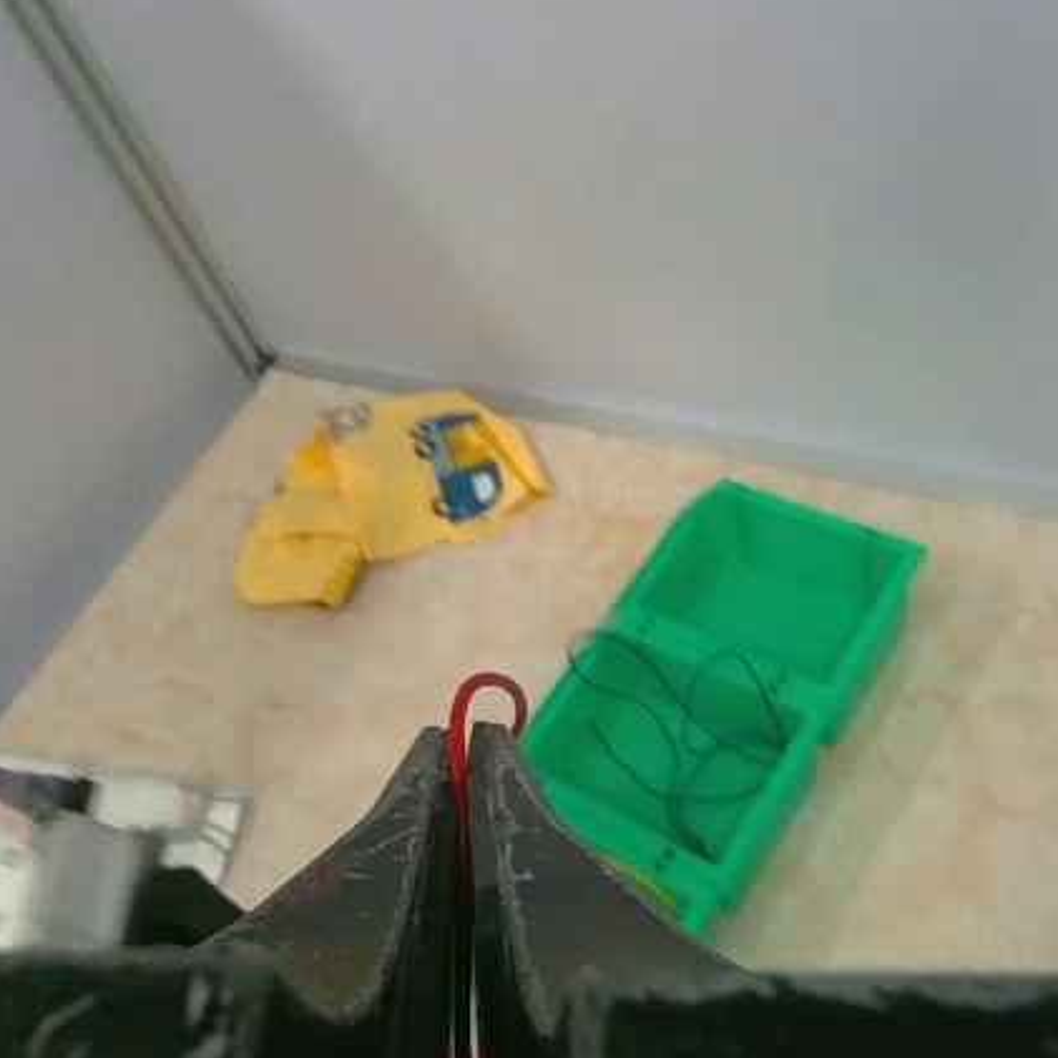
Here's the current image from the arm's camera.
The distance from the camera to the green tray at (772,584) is 75cm.
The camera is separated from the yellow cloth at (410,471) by 89cm.
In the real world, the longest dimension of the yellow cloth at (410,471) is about 24cm.
